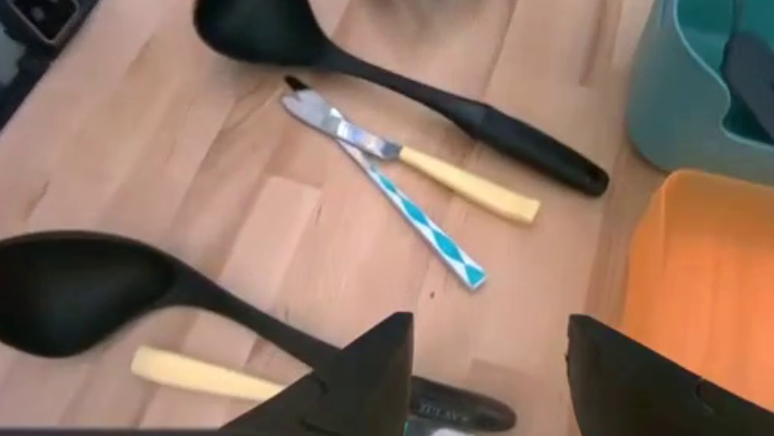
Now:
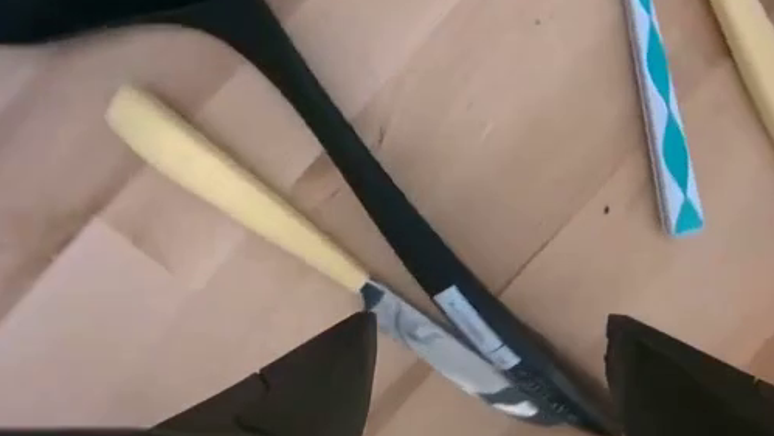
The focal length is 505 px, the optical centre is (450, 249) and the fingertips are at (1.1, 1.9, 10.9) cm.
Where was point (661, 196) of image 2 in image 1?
[455, 271]
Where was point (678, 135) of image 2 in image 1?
[445, 238]
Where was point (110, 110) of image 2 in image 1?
[133, 363]
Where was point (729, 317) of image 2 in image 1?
[543, 319]
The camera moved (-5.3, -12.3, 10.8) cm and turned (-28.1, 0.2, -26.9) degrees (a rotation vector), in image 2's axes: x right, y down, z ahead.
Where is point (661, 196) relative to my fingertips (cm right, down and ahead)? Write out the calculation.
Same point in image 1: (455, 271)
Lens distortion: small
Without the rotation = (455, 271) rotated by (28.1, -0.2, 26.9) degrees = (504, 17)
Parallax in y = 17 - 196 = -179 px
Pixels from centre = 17 - 249 = -232 px
Depth = (focal length · move down - pixels from centre · move ahead) / parallax = (505 · (-12.3) - (-232) · 10.8) / (-179) = (-6211.5 - (-2505.6)) / (-179) = -3705.9 / (-179) = 20.7 cm
Right of the camera = (x - centre x) · depth / focal length = (661 - 450) · 20.7 / 505 = 8.6 cm
Down from the camera = (y - centre y) · depth / focal length = (196 - 249) · 20.7 / 505 = -2.2 cm
From the fingertips = (right, down, depth) - fingertips = (8.6, -2.2, 20.7) - (1.1, 1.9, 10.9) = (7.5, -4.1, 9.8) cm
Between the fingers? no
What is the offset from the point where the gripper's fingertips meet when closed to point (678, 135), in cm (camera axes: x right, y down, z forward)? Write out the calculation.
Same point in image 1: (445, 238)
Lens distortion: small
Without the rotation = (445, 238) rotated by (28.1, -0.2, 26.9) degrees = (513, -26)
Parallax in x = 513 - 678 = -165 px
Pixels from centre = 513 - 450 = 63 px
Depth = (focal length · move right - pixels from centre · move ahead) / parallax = (505 · (-5.3) - 63 · 10.8) / (-165) = (-2676.5 - 680.4) / (-165) = -3356.9 / (-165) = 20.3 cm
Right of the camera = (x - centre x) · depth / focal length = (678 - 450) · 20.3 / 505 = 9.2 cm
Down from the camera = (y - centre y) · depth / focal length = (135 - 249) · 20.3 / 505 = -4.6 cm
From the fingertips = (right, down, depth) - fingertips = (9.2, -4.6, 20.3) - (1.1, 1.9, 10.9) = (8.1, -6.5, 9.4) cm
Between the fingers? no
